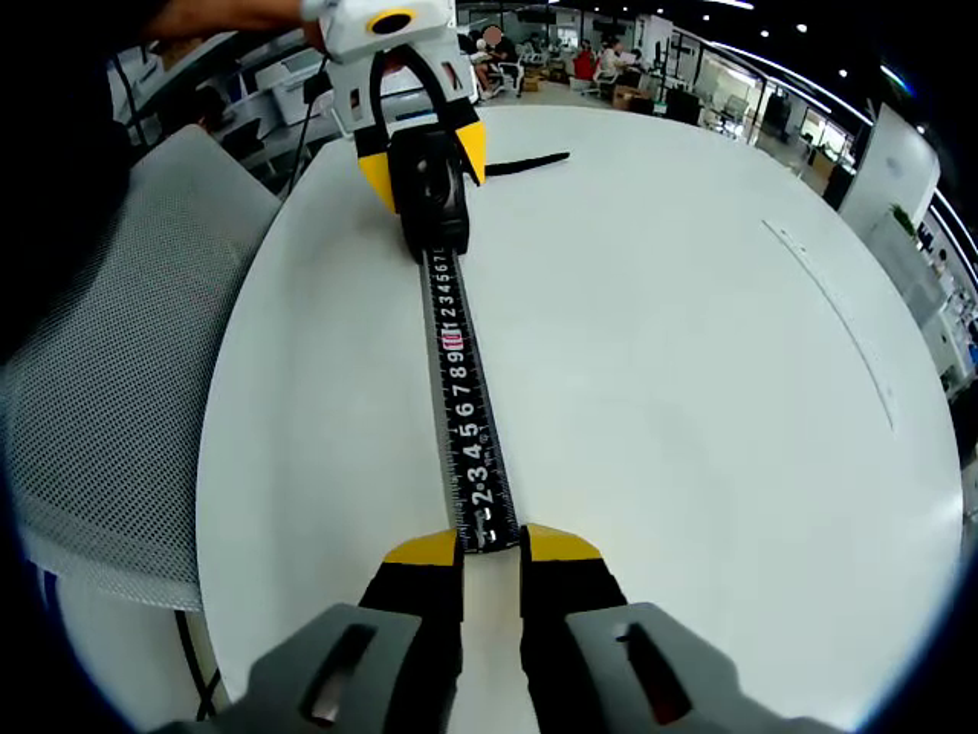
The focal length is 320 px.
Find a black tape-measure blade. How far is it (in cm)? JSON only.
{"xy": [486, 526], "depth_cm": 11.5}
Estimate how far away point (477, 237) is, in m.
0.221
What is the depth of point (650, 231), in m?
0.228
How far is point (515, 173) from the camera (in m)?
0.279
